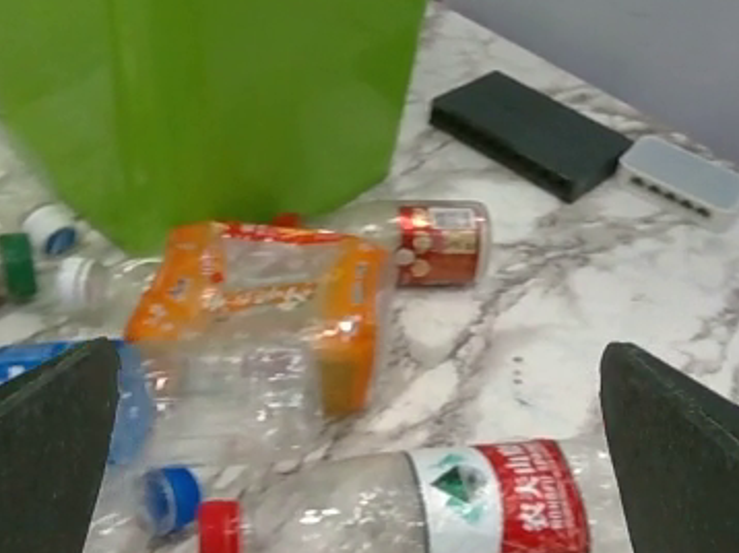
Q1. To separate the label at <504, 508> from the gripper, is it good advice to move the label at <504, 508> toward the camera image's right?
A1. yes

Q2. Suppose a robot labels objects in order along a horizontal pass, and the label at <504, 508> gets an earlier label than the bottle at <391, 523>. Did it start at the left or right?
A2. right

